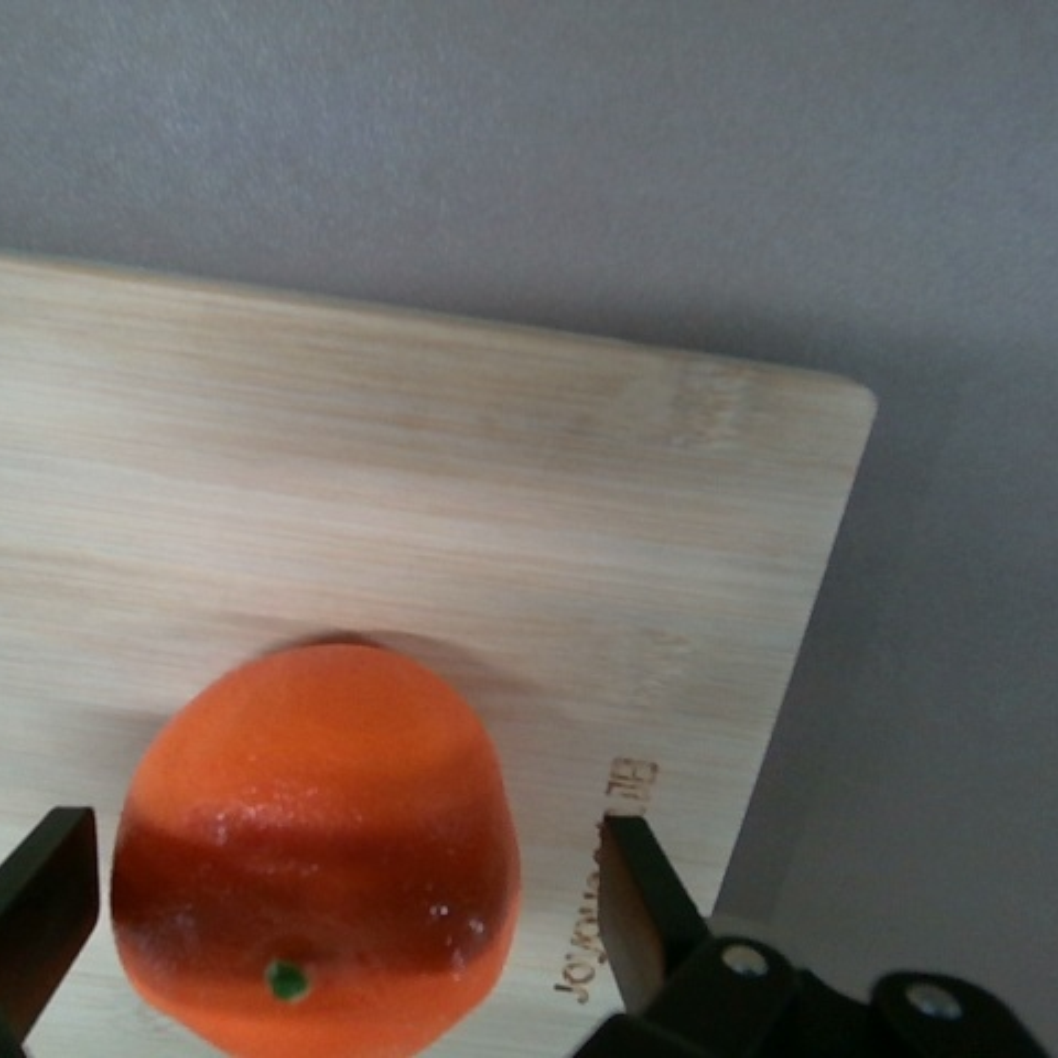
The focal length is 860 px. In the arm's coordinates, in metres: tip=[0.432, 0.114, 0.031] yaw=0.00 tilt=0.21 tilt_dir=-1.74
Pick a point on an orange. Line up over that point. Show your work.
Orange: pixel (320, 851)
Where the gripper would land: (350, 861)
Error right in the image ≈ -0.001 m
Error up in the image ≈ 0.022 m
Image right, in the arm's axes = (cos(yaw), sin(yaw)) = (cos(0.00), sin(0.00)) = (1.000, 0.000)
Image up, in the arm's axes = (-sin(yaw), cos(yaw)) = (0.000, 1.000)
Move = error right × image right + error up × image up = -0.001 × (1.000, 0.000) + 0.022 × (0.000, 1.000) = (-0.001, 0.022) m
New position = tip + move = (0.432, 0.114) + (-0.001, 0.022) = (0.431, 0.136) m
Length of the move = √((-0.001)² + 0.022²) = 0.022 m
Already lined up (within 0.02 m)? 0.022 ≥ 0.02, so no
